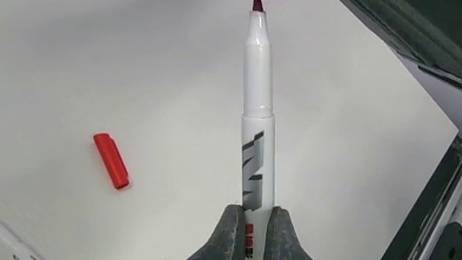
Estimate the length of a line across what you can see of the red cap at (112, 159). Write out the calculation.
Physical span ≈ 4.3 cm
Edges: (101, 133), (124, 187)
Span in pixels = √((124 - 101)² + (187 - 133)²) = 59 px
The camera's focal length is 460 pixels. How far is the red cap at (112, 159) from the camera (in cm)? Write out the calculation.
Distance from the camera = focal length × physical span / span in pixels = 460 × 4.3 / 59 = 33.5 cm
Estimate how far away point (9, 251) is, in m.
0.277
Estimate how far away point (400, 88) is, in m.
0.587
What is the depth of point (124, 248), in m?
0.315
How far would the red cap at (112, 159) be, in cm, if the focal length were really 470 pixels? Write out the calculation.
Distance from the camera = focal length × physical span / span in pixels = 470 × 4.3 / 59 = 34.3 cm
